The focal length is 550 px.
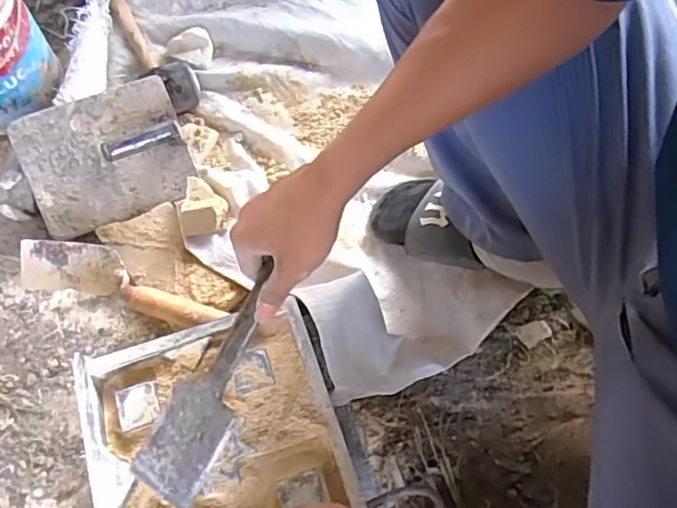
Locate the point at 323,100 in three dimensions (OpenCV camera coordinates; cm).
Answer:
(-2.4, -23.3, 82.0)

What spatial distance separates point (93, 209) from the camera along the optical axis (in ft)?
2.318

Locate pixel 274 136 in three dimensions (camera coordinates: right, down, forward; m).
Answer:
(-0.093, -0.169, 0.777)

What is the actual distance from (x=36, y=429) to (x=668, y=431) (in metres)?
0.627

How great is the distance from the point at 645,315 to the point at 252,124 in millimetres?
555

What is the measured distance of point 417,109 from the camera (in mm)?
393

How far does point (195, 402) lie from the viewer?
1.525 ft

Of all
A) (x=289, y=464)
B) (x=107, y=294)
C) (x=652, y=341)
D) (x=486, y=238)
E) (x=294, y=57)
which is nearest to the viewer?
(x=652, y=341)

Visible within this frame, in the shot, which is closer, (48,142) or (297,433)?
(297,433)

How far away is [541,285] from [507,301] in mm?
44

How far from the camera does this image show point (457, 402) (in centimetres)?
66.2

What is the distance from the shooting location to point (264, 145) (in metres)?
0.770

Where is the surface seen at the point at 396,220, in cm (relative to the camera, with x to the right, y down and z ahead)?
(7.3, -4.5, 71.0)

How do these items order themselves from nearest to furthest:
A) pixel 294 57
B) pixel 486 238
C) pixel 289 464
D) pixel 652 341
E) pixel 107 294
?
pixel 652 341 → pixel 289 464 → pixel 486 238 → pixel 107 294 → pixel 294 57

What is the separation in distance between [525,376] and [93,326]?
1.722 ft

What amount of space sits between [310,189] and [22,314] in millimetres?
486

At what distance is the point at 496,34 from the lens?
371 millimetres

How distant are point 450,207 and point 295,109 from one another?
30.0cm

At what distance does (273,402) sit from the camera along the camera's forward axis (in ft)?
1.740

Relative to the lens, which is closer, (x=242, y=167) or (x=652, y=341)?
(x=652, y=341)

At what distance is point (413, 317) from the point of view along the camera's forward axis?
68.9 centimetres

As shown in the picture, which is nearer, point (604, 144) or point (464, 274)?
point (604, 144)

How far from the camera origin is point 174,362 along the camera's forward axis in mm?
535
